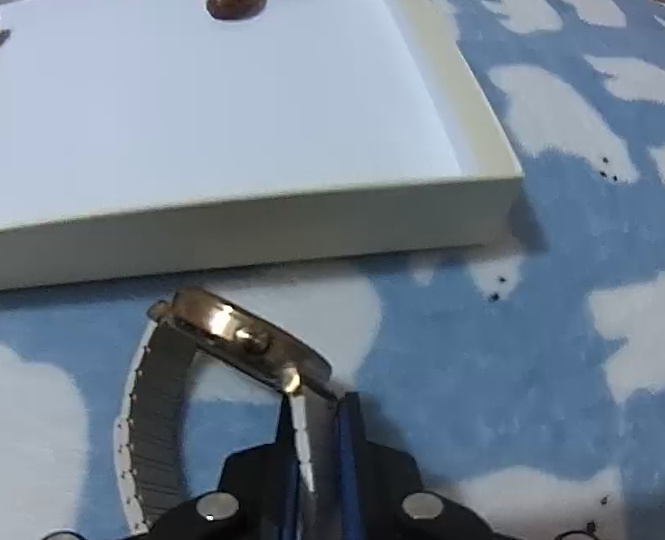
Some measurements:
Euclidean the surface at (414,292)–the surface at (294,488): 8.4 centimetres
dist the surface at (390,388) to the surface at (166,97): 15.1 centimetres
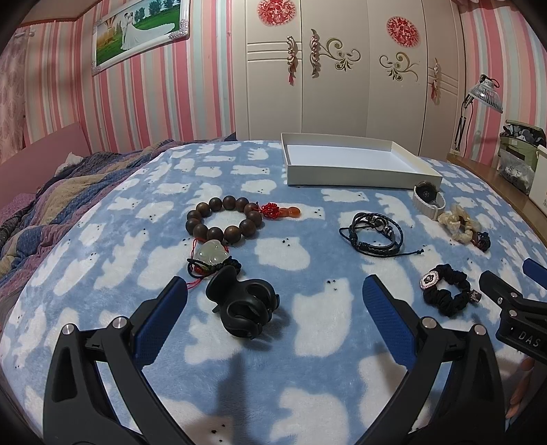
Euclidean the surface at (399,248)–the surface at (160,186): 39.1 centimetres
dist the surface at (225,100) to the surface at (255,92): 69.7 centimetres
